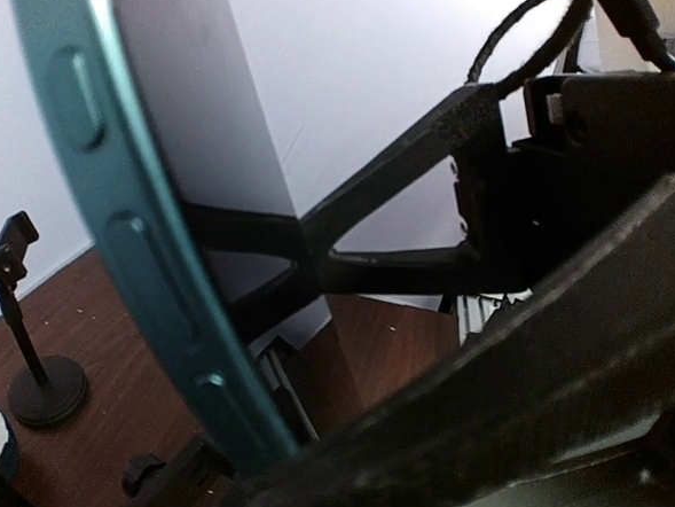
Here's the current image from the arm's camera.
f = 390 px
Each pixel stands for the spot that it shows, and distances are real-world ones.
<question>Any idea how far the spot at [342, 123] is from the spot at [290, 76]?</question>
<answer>about 4.5 inches</answer>
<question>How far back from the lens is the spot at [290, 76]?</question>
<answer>about 22.4 inches</answer>
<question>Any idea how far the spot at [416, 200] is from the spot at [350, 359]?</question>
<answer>about 10.9 inches</answer>
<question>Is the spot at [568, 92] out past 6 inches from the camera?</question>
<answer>no</answer>
